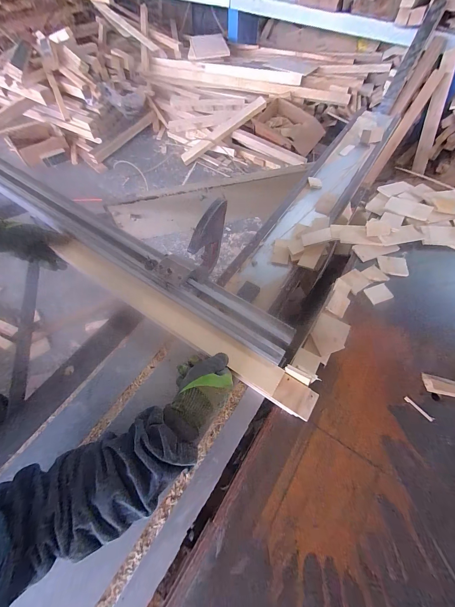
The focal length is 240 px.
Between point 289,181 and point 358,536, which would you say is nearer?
point 358,536

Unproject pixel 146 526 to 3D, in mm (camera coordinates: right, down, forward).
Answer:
(-123, 337, 358)

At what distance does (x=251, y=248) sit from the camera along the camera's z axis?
0.79 metres

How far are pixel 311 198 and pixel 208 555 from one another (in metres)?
1.06

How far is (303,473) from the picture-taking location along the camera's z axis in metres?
0.38

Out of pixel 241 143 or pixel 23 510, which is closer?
pixel 23 510

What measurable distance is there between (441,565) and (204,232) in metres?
0.62

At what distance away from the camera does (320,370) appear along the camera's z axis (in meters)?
0.46

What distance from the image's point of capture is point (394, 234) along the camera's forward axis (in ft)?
2.04

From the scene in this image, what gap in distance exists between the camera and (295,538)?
345mm

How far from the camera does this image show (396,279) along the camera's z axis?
0.59 m

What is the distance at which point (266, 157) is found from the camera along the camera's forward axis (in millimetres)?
2504

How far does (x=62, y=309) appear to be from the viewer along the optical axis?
2.103 ft

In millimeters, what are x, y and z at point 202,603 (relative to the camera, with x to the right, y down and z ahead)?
(-33, 399, 315)

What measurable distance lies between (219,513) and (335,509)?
0.18 meters

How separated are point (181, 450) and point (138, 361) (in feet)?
0.69

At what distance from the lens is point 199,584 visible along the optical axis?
324 mm

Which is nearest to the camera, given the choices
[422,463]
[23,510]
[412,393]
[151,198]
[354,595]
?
[23,510]

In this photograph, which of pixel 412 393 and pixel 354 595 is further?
pixel 412 393

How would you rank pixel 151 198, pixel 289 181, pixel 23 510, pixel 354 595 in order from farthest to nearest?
pixel 289 181
pixel 151 198
pixel 354 595
pixel 23 510

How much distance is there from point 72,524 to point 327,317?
19.78 inches

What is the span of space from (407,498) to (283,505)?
19.8 cm

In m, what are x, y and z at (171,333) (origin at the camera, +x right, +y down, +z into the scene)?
(-0.115, 0.061, 0.484)
